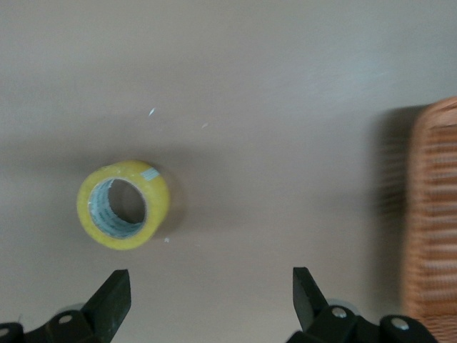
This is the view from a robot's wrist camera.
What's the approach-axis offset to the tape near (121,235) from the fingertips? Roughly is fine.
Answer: 7 inches.
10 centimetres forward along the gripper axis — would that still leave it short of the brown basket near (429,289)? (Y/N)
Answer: Y.
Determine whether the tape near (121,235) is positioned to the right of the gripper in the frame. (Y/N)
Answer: N.
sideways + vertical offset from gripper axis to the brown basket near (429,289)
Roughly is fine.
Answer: 11 inches right; 5 inches down.
